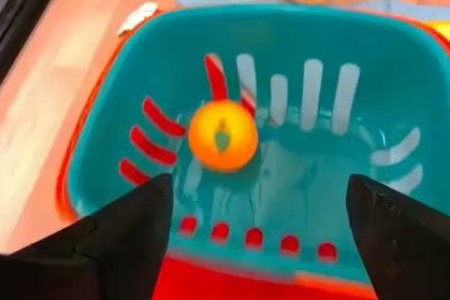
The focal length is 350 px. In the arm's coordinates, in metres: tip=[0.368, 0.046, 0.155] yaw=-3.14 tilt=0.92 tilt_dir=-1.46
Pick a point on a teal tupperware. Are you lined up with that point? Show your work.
Teal tupperware: pixel (346, 73)
Where the gripper would land if lowered straight down: (272, 280)
Error right in the image ≈ 0.065 m
Error up in the image ≈ 0.131 m
Image right, in the arm's axes = (cos(yaw), sin(yaw)) = (cos(-3.14), sin(-3.14)) = (-1.000, -0.002)
Image up, in the arm's axes = (-sin(yaw), cos(yaw)) = (0.002, -1.000)
Move = error right × image right + error up × image up = 0.065 × (-1.000, -0.002) + 0.131 × (0.002, -1.000) = (-0.065, -0.131) m
Target = tip + move = (0.368, 0.046) + (-0.065, -0.131) = (0.303, -0.085) m
Distance to move = √((-0.065)² + (-0.131)²) = 0.146 m
Lined up (within 0.02 m)? 0.146 ≥ 0.02, so no
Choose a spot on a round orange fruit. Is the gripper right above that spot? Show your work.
Round orange fruit: pixel (222, 132)
Where the gripper would land if lowered straight down: (272, 280)
Error right in the image ≈ -0.028 m
Error up in the image ≈ 0.092 m
Image right, in the arm's axes = (cos(yaw), sin(yaw)) = (cos(-3.14), sin(-3.14)) = (-1.000, -0.002)
Image up, in the arm's axes = (-sin(yaw), cos(yaw)) = (0.002, -1.000)
Move = error right × image right + error up × image up = -0.028 × (-1.000, -0.002) + 0.092 × (0.002, -1.000) = (0.028, -0.092) m
Target = tip + move = (0.368, 0.046) + (0.028, -0.092) = (0.396, -0.046) m
Distance to move = √(0.028² + (-0.092)²) = 0.096 m
Lined up (within 0.02 m)? 0.096 ≥ 0.02, so no
